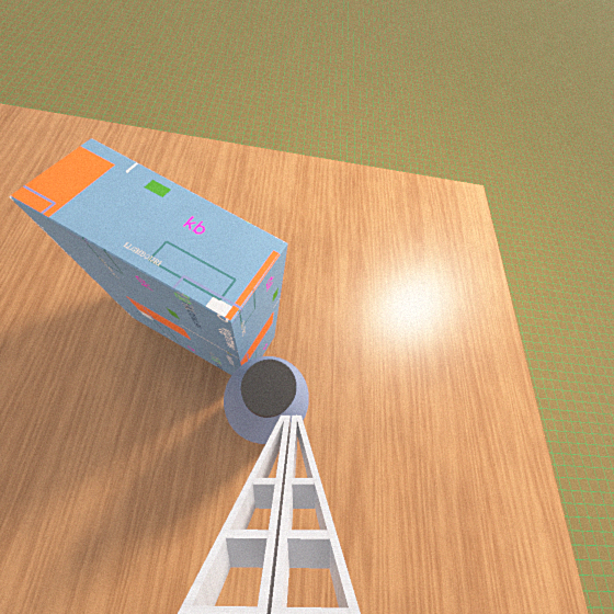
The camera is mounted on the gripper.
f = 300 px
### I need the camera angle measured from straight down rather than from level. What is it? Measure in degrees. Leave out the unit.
25

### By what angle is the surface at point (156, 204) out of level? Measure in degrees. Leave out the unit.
0

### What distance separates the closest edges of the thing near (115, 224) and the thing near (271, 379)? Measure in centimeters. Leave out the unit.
0.5

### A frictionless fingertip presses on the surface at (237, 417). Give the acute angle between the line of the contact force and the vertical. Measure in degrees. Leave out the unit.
62

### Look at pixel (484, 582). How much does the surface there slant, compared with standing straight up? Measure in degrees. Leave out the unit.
90

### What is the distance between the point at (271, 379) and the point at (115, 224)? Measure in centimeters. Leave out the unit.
11.8

